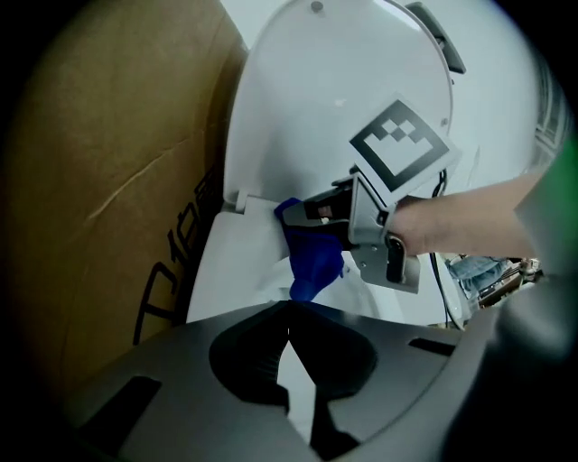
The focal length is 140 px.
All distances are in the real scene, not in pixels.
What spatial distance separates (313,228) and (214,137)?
20.0 centimetres

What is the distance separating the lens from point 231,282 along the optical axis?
15.4cm

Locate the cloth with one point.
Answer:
[313,257]

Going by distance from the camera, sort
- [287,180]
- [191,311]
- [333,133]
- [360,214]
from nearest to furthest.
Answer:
1. [360,214]
2. [191,311]
3. [333,133]
4. [287,180]

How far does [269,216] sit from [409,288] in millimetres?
211

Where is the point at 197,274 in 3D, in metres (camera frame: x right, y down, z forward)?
(-0.108, 0.051, 0.141)

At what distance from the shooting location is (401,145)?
65 millimetres

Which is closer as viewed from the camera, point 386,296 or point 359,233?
point 359,233

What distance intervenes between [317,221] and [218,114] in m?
0.204

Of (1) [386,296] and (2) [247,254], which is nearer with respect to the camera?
(2) [247,254]

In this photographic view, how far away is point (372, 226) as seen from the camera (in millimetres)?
91

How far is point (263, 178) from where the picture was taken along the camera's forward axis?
20.4cm

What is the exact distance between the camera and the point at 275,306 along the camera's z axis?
0.094m

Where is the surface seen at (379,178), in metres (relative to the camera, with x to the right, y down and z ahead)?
(0.062, -0.037, 0.078)

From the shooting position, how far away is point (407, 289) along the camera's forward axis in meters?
0.099

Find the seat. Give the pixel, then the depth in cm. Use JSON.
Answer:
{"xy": [237, 272], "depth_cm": 16.4}

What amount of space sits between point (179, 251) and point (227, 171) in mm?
128

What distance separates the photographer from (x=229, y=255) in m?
0.171

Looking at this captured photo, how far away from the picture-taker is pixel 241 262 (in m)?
0.174
